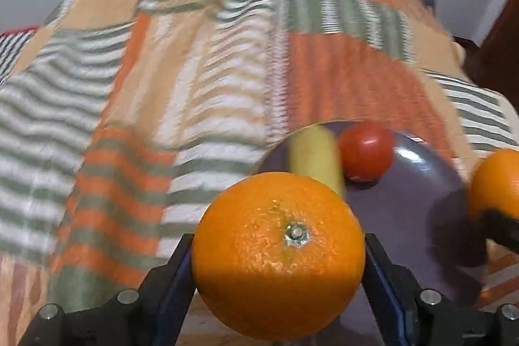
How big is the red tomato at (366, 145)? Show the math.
Actual size ≈ 4.4 cm
Edge pixels: (362, 122), (373, 180)
Size in the image = √((373 - 362)² + (180 - 122)²) = 59 px
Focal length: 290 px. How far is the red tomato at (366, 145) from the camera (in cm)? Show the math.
Distance = focal length × actual size / size in the image = 290 × 4.4 / 59 = 21.6 cm
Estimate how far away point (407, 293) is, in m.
0.075
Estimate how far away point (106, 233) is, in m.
0.153
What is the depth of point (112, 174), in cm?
17.6
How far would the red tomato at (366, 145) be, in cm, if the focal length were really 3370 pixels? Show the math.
Distance = focal length × actual size / size in the image = 3370 × 4.4 / 59 = 251.3 cm
